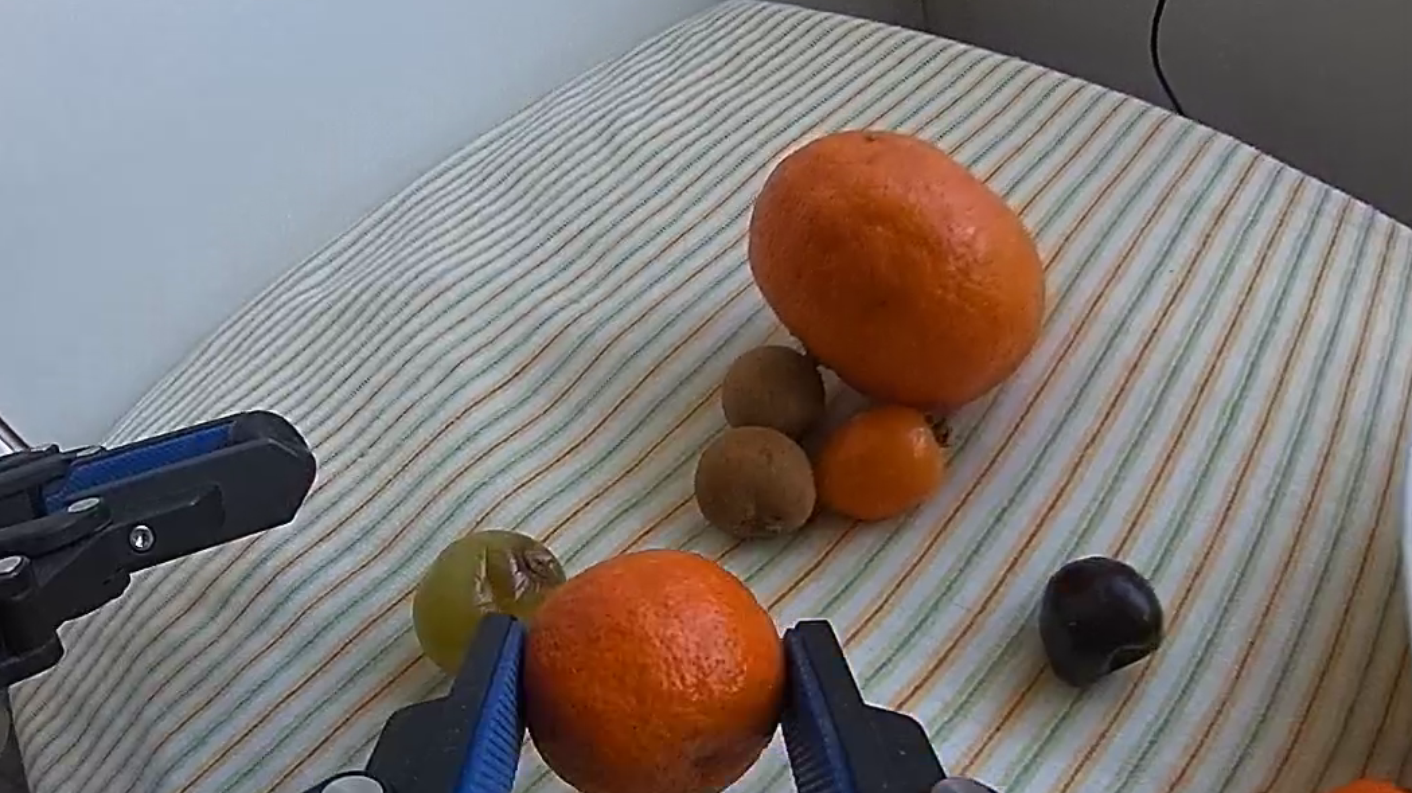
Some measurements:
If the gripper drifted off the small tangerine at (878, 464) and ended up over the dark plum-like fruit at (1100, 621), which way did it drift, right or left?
Right.
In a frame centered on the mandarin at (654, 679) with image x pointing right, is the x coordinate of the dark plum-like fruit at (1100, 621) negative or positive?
Positive.
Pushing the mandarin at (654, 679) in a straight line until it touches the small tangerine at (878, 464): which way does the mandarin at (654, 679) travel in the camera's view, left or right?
Right.
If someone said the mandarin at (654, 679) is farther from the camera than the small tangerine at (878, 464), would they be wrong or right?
Wrong.
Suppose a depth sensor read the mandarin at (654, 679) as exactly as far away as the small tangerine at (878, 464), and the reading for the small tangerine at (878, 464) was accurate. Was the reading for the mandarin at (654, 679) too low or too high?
Too high.
